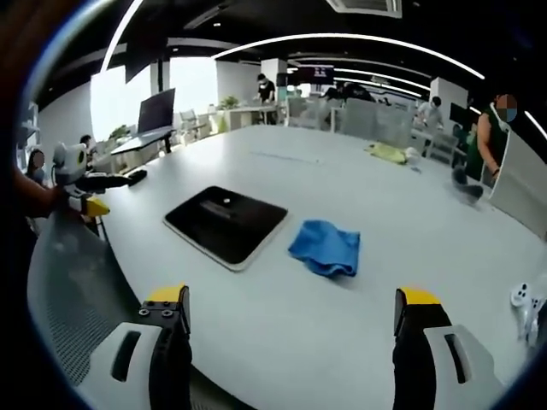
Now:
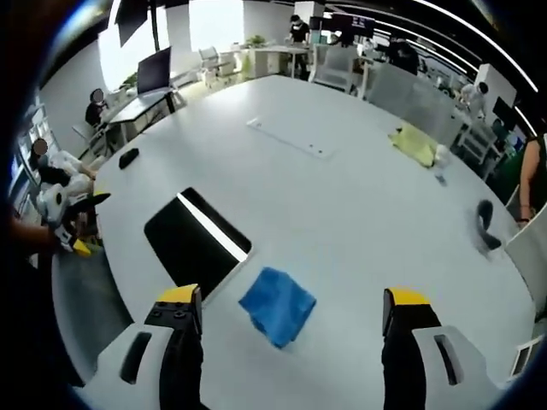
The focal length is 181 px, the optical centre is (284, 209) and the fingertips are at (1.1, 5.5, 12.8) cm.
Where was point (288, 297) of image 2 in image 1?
[336, 235]
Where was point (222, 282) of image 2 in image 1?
[263, 242]
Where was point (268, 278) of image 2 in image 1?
[312, 226]
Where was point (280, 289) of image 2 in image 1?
[325, 231]
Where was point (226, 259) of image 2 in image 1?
[263, 225]
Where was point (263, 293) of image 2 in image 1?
[310, 237]
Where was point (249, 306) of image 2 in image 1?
[300, 250]
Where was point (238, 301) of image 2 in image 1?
[286, 250]
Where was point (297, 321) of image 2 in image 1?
[352, 250]
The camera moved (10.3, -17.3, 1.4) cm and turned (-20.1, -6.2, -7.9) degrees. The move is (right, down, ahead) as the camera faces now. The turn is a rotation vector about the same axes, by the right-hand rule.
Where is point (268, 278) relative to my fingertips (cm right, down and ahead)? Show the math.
In image 1: (312, 226)
Lens distortion: small
Corrected for the turn = (312, 226) rotated by (20.1, 6.2, 7.9) degrees = (335, 167)
Parallax in y = 167 - 278 = -111 px
Pixels from centre = 167 - 209 = -42 px
Depth = (focal length * move down - pixels from centre * move ahead) / parallax = (181 * (-17.3) - (-42) * 1.4) / (-111) = (-3131.3 - (-58.8)) / (-111) = -3072.5 / (-111) = 27.7 cm
Right of the camera: about -2.5 cm
Down from the camera: about 11.3 cm
Offset = (right, down, depth) - fingertips = (-2.5, 11.3, 27.7) - (1.1, 5.5, 12.8) = (-3.6, 5.8, 14.9) cm
Would the fingertips close on that exact spot? no
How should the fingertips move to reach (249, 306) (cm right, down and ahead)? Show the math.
In image 1: (300, 250)
Lens distortion: too large to triangulate
Depth by eye: about 24.9 cm
Right of the camera: about -5.3 cm
Down from the camera: about 15.2 cm
Offset = (right, down, depth) - fingertips = (-5.3, 15.2, 24.9) - (1.1, 5.5, 12.8) = (-6.4, 9.7, 12.1) cm
Would the fingertips close on that exact spot? no
